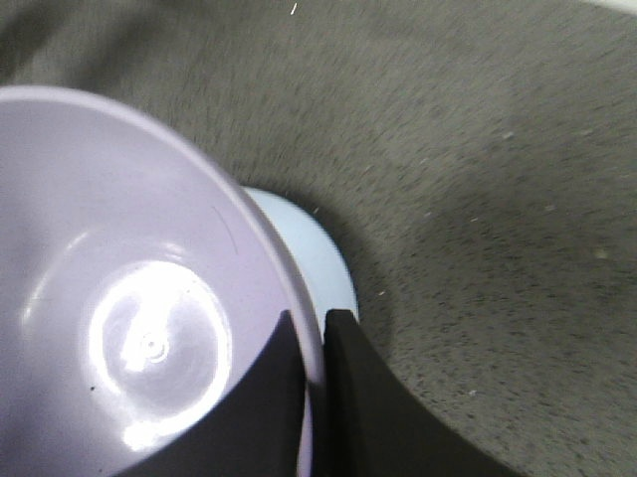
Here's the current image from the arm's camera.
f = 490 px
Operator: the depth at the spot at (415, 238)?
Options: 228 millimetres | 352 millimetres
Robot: 352 millimetres
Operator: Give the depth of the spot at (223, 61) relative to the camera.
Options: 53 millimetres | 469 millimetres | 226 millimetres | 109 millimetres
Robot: 469 millimetres
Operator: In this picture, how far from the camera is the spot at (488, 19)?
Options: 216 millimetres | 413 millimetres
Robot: 413 millimetres
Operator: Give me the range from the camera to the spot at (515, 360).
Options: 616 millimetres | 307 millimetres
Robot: 307 millimetres
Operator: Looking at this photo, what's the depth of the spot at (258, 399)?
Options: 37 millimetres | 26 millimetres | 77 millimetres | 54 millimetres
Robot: 77 millimetres
